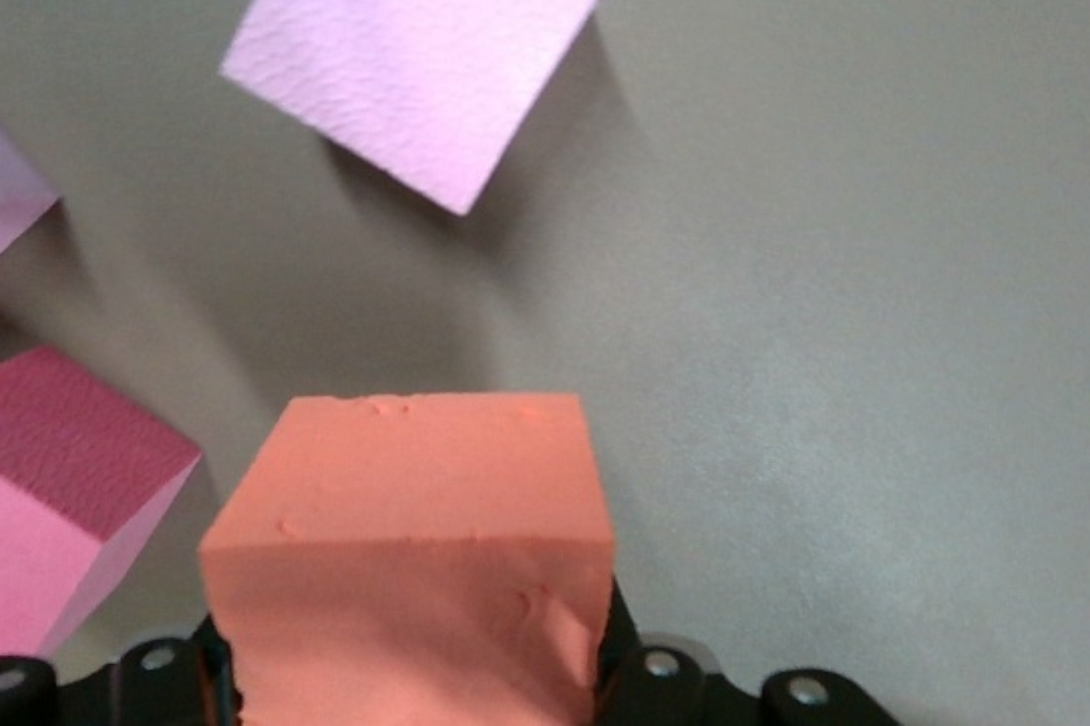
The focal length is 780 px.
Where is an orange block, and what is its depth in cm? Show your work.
Pixel: (409, 550)
Endpoints: (208, 593), (610, 593)
Size in the image = 610 - 208 = 402 px
Real size ≈ 5.7 cm
Distance = focal length * real size / size in the image = 780 * 5.7 / 402 = 11.1 cm
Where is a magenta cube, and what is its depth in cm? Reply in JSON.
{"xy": [13, 491], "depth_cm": 19.0}
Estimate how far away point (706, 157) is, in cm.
21.9
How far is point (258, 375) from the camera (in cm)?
24.1
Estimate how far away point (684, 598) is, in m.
0.249
